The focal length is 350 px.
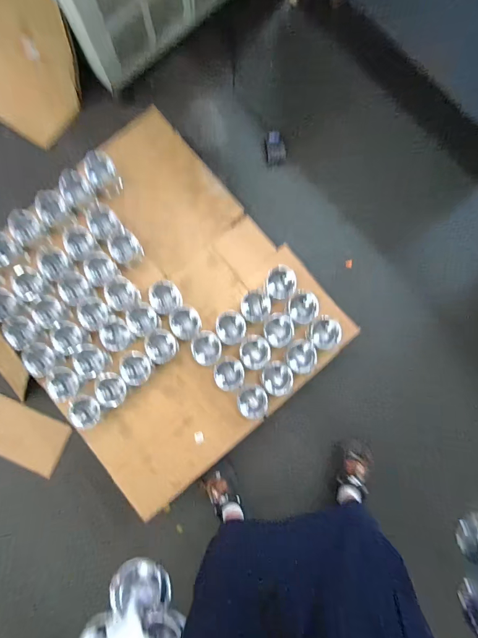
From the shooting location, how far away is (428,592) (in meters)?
1.056

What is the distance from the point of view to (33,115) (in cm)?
138.8

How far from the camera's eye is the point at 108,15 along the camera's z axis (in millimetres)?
1070

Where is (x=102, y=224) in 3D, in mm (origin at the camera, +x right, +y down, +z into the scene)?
(-437, -299, 1120)

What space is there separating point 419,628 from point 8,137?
1.891m

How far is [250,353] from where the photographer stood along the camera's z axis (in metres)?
1.103

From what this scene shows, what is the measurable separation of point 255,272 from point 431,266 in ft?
3.198

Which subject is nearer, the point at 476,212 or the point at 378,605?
the point at 378,605

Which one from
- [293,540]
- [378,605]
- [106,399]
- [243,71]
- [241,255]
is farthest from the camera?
[243,71]

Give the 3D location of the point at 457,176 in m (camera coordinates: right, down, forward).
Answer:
(0.901, -0.587, 1.486)

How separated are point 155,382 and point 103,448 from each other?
25.4cm

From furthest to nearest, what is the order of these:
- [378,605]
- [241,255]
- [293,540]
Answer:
1. [241,255]
2. [293,540]
3. [378,605]

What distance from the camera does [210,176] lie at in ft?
3.815

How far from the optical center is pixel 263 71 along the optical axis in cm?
142.2

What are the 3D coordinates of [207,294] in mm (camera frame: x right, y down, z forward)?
(-107, -79, 1176)

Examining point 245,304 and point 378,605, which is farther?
point 245,304

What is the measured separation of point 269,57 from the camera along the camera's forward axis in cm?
141.9

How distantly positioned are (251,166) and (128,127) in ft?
1.500

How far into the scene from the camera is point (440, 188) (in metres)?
1.552

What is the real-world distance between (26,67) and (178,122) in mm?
613

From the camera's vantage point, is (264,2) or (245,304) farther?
(264,2)

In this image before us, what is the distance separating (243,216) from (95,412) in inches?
31.07

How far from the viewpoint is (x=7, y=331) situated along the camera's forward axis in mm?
1064
